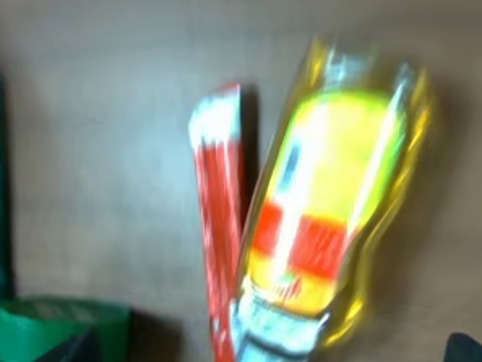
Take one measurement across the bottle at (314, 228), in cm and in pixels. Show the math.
Physical span ≈ 5.6 cm
Edge pixels: (252, 206), (373, 249)
Apparent span = sqrt((373 - 252)^2 + (249 - 206)^2) = 128 px
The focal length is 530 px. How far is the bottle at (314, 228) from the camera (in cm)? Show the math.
Depth = focal length * physical span / apparent span = 530 * 5.6 / 128 = 23.2 cm
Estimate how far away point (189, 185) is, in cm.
29.7
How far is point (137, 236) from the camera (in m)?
0.307
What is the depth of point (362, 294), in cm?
23.1
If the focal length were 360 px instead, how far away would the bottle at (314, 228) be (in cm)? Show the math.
Depth = focal length * physical span / apparent span = 360 * 5.6 / 128 = 15.7 cm
